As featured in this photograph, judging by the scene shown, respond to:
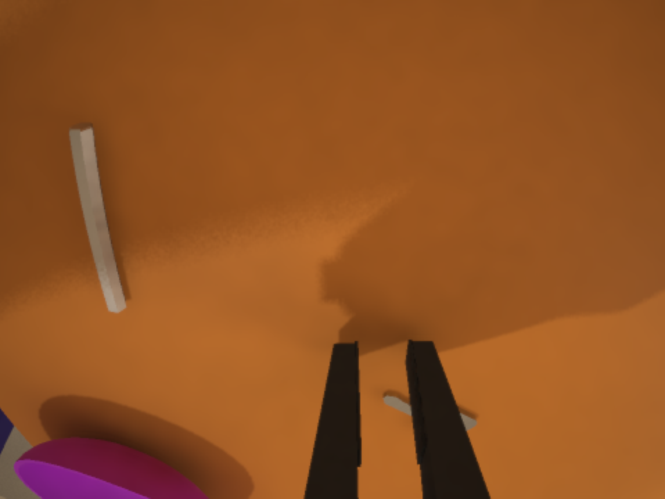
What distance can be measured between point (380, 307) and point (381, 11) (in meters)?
0.080

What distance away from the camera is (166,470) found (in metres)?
0.172

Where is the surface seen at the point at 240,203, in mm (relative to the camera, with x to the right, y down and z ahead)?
(-23, -12, 103)

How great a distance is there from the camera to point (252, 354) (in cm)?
13.6

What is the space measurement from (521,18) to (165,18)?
0.077 meters

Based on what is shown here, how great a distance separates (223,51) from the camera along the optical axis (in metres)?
0.082

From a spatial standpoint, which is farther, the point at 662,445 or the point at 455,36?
the point at 662,445

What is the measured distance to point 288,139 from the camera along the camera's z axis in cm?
9.3

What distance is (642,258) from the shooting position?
10.8 centimetres

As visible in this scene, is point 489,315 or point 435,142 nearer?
point 435,142

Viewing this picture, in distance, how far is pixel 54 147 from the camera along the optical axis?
9.4 centimetres

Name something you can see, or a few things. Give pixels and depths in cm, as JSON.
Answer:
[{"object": "bowl", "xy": [103, 467], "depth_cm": 14.6}]

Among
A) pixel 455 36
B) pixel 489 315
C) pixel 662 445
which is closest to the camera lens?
pixel 455 36

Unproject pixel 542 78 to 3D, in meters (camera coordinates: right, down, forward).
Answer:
(0.047, -0.039, 0.081)

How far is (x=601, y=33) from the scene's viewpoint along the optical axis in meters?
0.073

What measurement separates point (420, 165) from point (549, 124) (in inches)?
1.32

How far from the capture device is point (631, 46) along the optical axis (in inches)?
2.89

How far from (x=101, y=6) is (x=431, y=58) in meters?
0.076
